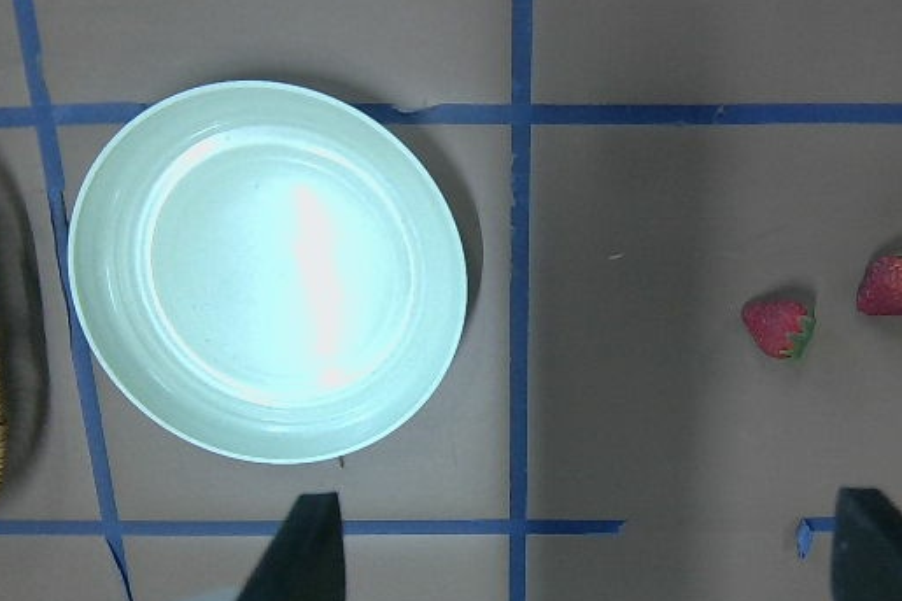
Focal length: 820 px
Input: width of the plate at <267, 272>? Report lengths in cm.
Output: 19.9 centimetres
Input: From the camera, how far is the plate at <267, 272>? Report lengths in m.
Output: 0.429 metres
